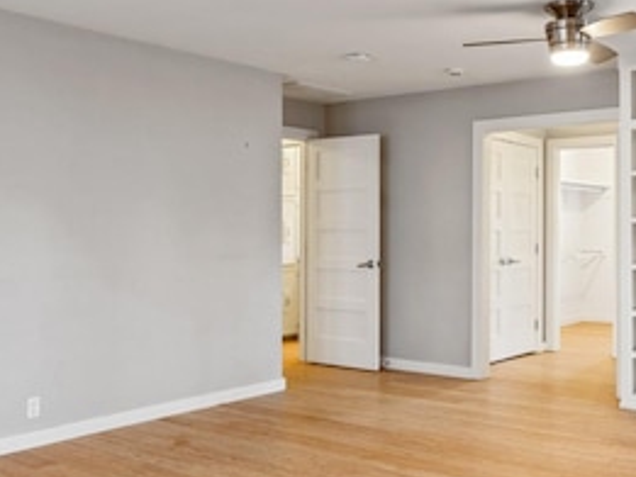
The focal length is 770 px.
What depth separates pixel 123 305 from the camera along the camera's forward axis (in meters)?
5.30

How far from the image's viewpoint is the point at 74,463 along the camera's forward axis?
14.6ft

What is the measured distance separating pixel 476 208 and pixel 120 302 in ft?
9.97

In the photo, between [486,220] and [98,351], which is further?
[486,220]

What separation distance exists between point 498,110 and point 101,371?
3751mm

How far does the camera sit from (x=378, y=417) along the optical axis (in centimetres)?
529

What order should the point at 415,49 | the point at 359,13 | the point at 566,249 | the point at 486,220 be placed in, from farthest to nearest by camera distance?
the point at 566,249 > the point at 486,220 > the point at 415,49 > the point at 359,13

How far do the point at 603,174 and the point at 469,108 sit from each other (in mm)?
4740

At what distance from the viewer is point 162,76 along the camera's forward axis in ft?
18.2

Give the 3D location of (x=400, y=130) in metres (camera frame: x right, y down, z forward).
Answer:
(0.79, -1.00, 7.15)

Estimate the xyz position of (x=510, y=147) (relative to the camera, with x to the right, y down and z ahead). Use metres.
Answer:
(1.94, -0.91, 7.57)

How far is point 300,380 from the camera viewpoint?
22.0ft

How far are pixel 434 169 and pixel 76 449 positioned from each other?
12.4ft

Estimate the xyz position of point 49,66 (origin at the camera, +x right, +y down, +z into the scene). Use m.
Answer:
(-1.59, -1.03, 4.96)

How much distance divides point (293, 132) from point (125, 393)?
122 inches

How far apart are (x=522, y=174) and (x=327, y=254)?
2.22 metres

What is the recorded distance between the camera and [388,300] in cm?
722

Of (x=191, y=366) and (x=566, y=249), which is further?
(x=566, y=249)

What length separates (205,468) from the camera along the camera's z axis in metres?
4.28

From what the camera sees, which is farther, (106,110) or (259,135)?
(259,135)

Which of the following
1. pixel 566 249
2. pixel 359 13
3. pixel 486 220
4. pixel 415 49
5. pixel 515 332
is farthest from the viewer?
pixel 566 249

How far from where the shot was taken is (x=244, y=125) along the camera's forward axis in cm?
607

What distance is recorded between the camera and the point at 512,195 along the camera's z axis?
25.2 feet
